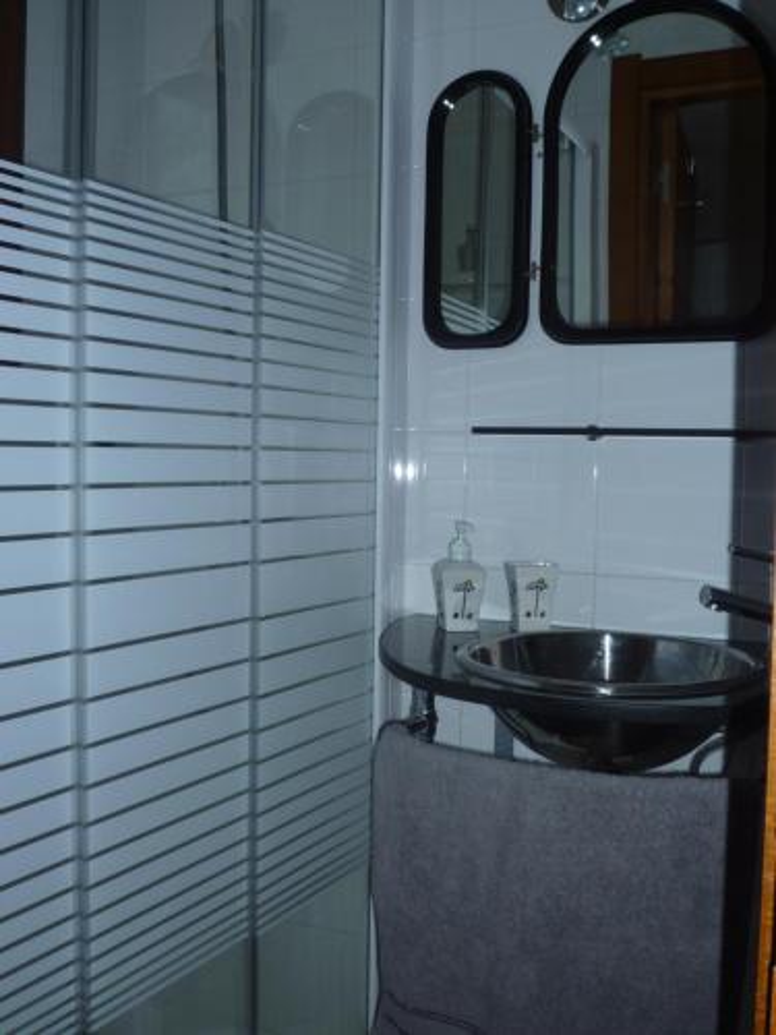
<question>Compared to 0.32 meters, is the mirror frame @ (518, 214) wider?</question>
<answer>no</answer>
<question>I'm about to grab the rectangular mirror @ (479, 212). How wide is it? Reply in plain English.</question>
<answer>The estimated width of the rectangular mirror @ (479, 212) is 0.17 meters.</answer>
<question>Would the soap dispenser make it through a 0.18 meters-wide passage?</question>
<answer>yes</answer>
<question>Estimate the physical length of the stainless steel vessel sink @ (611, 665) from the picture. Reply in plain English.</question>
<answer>The length of the stainless steel vessel sink @ (611, 665) is about 0.46 meters.</answer>
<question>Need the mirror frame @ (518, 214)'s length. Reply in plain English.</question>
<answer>The overall length of the mirror frame @ (518, 214) works out to 0.45 meters.</answer>
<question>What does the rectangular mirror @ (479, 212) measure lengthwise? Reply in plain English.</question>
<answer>In the real world, the longest dimension of the rectangular mirror @ (479, 212) is about 0.45 meters.</answer>
